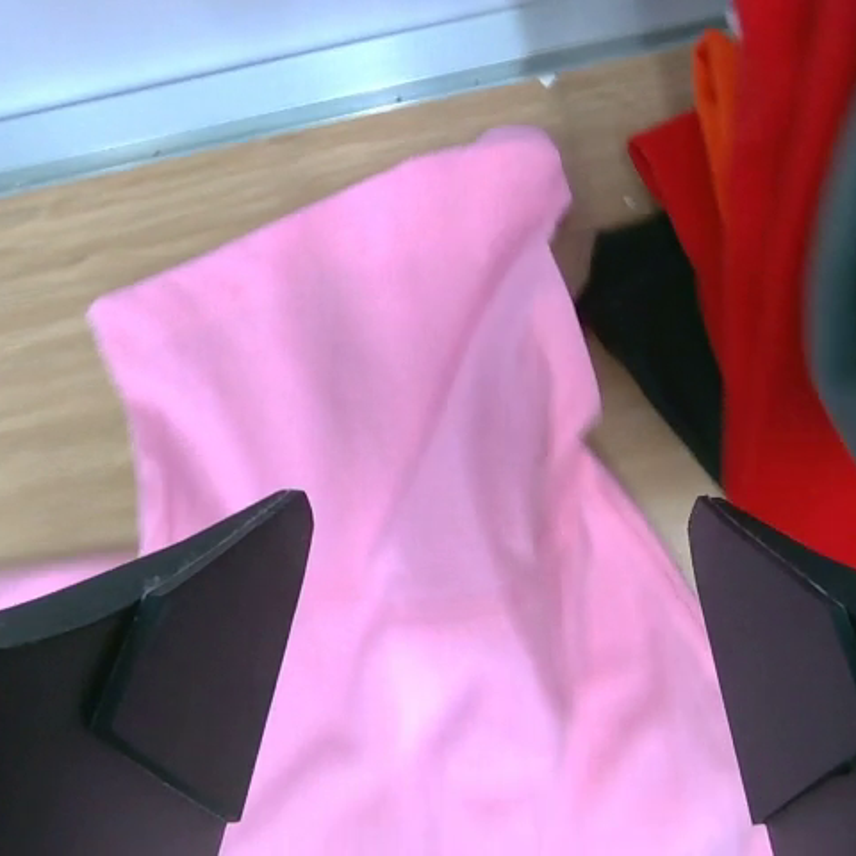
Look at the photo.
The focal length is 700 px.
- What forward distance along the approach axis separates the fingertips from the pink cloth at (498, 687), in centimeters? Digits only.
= 1.2
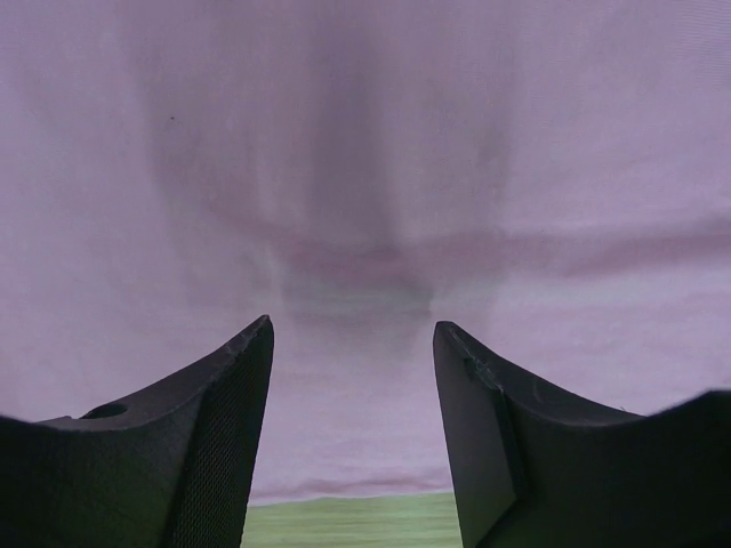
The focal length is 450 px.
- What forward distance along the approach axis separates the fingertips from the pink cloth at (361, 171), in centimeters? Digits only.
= 3.4
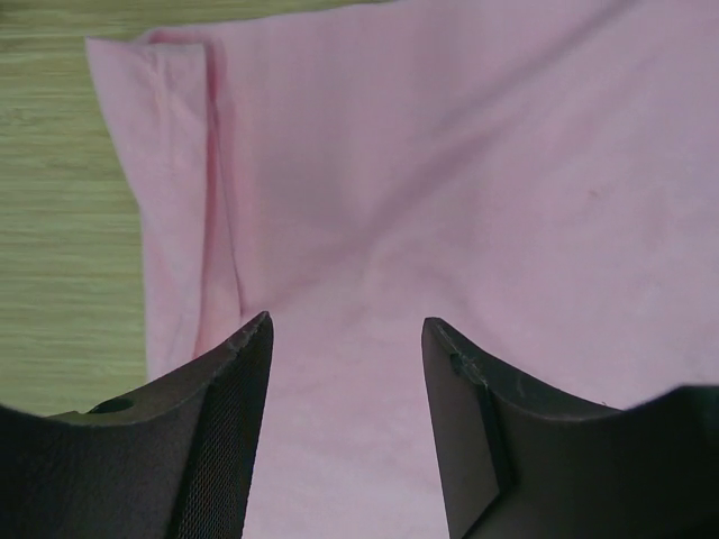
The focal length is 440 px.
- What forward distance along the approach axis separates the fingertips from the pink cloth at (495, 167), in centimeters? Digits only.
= 9.3
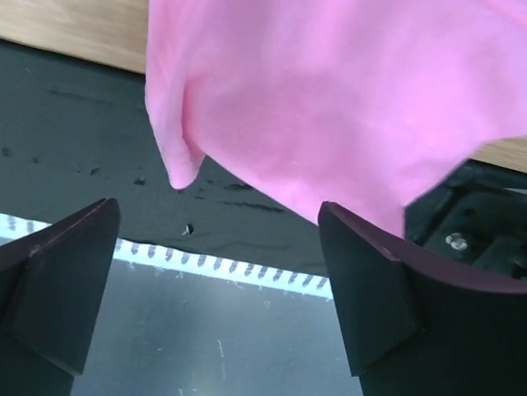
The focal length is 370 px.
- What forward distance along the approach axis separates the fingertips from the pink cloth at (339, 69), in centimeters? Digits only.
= 6.9
